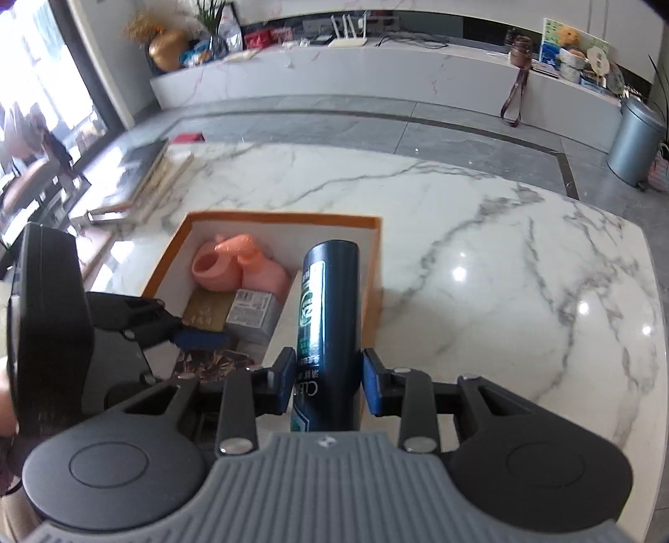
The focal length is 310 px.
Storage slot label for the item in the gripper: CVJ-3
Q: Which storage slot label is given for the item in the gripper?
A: The storage slot label given is CVJ-3.
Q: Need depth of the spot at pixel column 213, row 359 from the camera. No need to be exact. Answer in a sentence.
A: Its depth is about 13 in.
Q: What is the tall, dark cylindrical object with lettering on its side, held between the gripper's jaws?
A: It is a bottle.
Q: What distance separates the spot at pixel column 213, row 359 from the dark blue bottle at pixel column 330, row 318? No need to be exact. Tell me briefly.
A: Roughly 9 in.
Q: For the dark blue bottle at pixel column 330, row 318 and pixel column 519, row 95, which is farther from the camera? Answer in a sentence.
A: It's pixel column 519, row 95.
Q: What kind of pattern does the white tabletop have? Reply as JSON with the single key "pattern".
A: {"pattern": "grey marble veining"}
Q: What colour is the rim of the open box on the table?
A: Orange-brown
